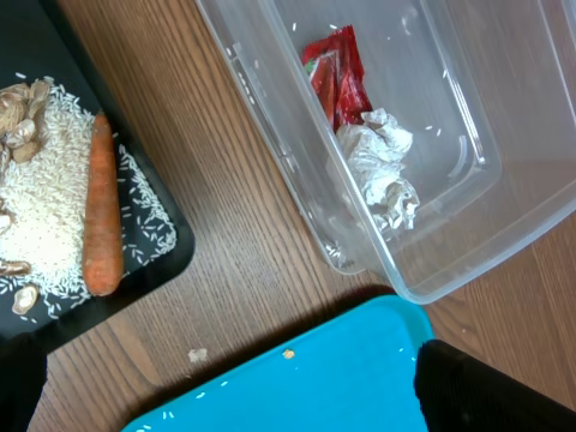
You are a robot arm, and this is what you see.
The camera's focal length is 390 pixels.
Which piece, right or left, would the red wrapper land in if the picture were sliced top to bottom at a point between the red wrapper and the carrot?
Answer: right
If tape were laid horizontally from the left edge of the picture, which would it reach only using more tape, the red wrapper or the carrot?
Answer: the red wrapper
